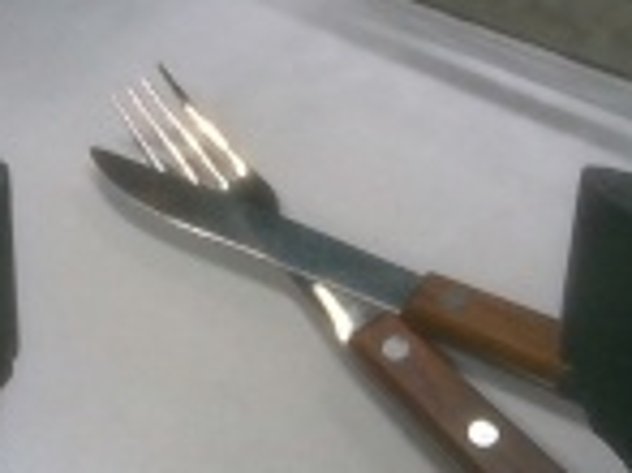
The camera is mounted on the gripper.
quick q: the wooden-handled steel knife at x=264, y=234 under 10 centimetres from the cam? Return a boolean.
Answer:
false
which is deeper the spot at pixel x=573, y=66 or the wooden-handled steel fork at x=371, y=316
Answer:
spot at pixel x=573, y=66
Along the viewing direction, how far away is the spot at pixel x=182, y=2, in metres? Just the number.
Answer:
0.323
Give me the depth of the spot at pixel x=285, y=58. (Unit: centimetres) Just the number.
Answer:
29.5
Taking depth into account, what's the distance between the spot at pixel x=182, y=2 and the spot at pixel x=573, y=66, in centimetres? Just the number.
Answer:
13.4
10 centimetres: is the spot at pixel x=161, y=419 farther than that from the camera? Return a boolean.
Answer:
true
